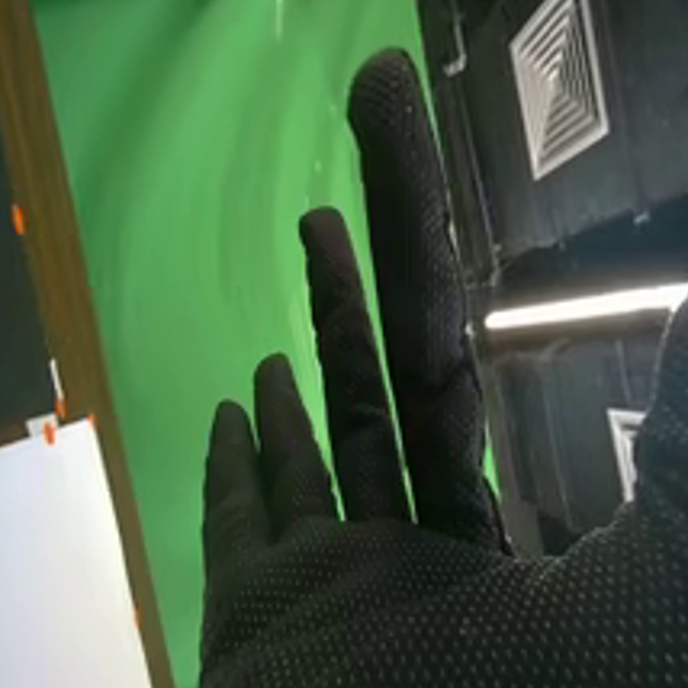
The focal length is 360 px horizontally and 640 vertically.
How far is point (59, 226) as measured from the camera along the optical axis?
45.4cm

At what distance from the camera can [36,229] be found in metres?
0.413

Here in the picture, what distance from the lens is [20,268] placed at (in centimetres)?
37.7

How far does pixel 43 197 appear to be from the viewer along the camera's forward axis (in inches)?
17.14

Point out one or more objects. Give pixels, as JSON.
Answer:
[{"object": "bright light strip", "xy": [586, 307]}, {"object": "white sheet", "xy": [56, 573]}, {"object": "dark ceiling", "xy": [670, 139]}, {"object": "green cloth", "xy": [178, 220]}]

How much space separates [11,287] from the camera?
361mm

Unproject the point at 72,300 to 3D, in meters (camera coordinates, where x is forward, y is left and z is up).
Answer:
(0.448, 0.336, 0.030)

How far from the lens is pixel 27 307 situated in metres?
0.376

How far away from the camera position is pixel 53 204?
0.451m

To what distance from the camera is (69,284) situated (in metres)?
0.450
